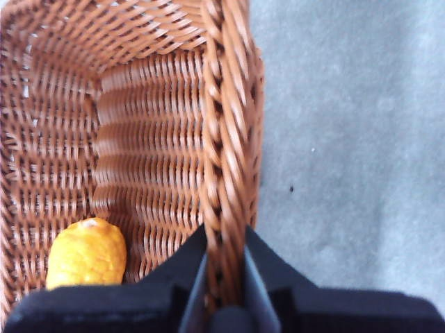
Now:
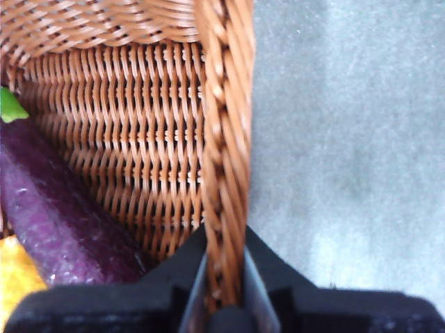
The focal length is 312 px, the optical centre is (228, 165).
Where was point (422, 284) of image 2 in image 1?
out of view
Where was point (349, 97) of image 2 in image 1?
out of view
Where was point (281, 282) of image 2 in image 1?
on the gripper
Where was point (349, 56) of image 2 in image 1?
out of view
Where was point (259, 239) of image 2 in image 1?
on the gripper
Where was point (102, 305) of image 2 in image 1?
on the gripper
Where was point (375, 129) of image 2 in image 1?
out of view
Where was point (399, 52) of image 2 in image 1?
out of view
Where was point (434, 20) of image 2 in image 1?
out of view
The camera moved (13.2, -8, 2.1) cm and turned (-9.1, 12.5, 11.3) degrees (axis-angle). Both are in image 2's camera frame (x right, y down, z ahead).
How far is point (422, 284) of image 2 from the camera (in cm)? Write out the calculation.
Match in image 1: out of view, so can't triangulate
Estimated depth: about 14.4 cm
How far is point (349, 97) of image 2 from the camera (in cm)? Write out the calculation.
Match in image 1: out of view, so can't triangulate
Estimated depth: about 15.1 cm
